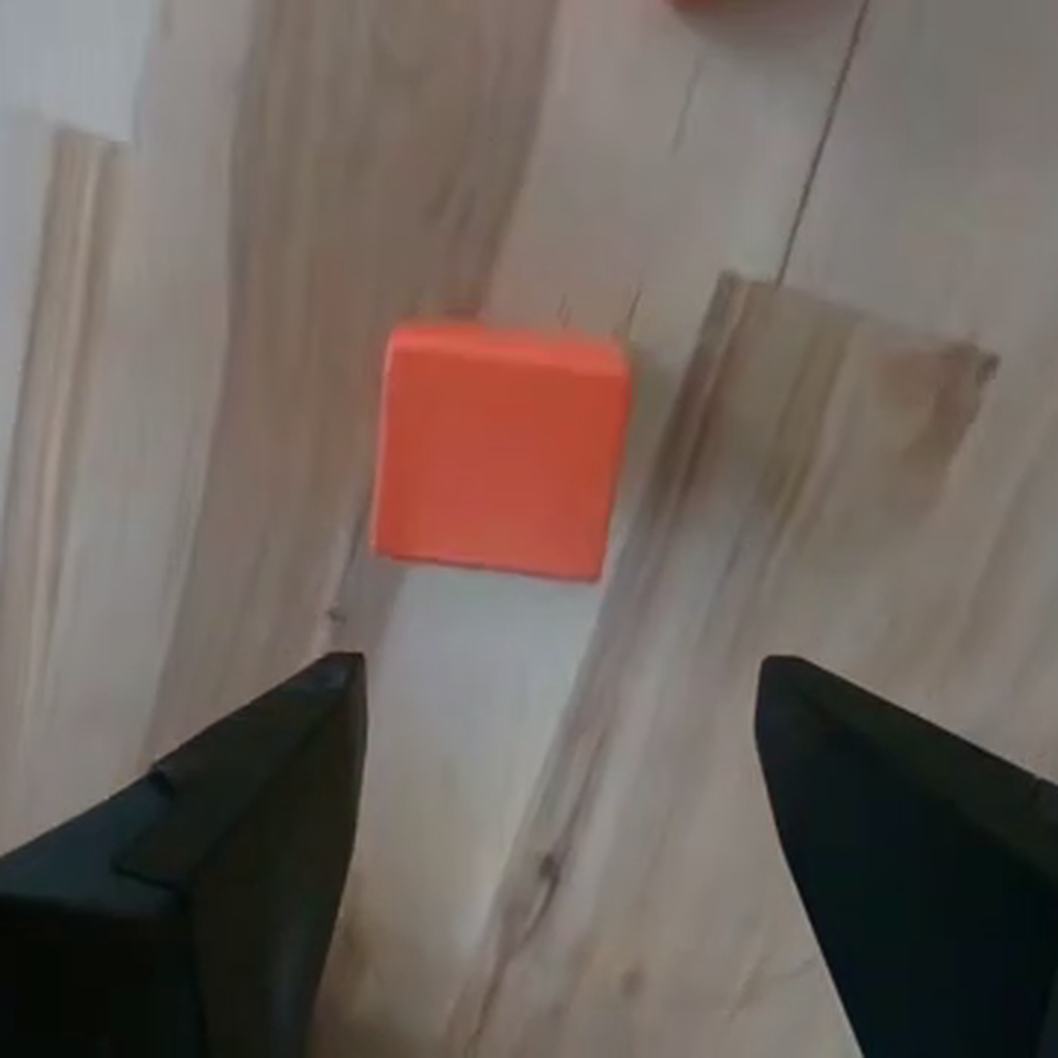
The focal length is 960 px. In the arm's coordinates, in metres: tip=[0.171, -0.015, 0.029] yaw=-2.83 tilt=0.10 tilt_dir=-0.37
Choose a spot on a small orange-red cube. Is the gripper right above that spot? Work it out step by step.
Small orange-red cube: at (498, 445)
Where the gripper would land: (577, 576)
Offset right in the image ≈ -0.011 m
Offset up in the image ≈ 0.027 m
Image right, in the arm's axes = (cos(yaw), sin(yaw)) = (cos(-2.83), sin(-2.83)) = (-0.952, -0.307)
Image up, in the arm's axes = (-sin(yaw), cos(yaw)) = (0.307, -0.952)
Move = offset right × image right + offset up × image up = -0.011 × (-0.952, -0.307) + 0.027 × (0.307, -0.952) = (0.019, -0.022) m
New position = tip + move = (0.171, -0.015) + (0.019, -0.022) = (0.190, -0.037) m
Length of the move = √(0.019² + (-0.022)²) = 0.029 m
Lined up (within 0.02 m)? 0.029 ≥ 0.02, so no
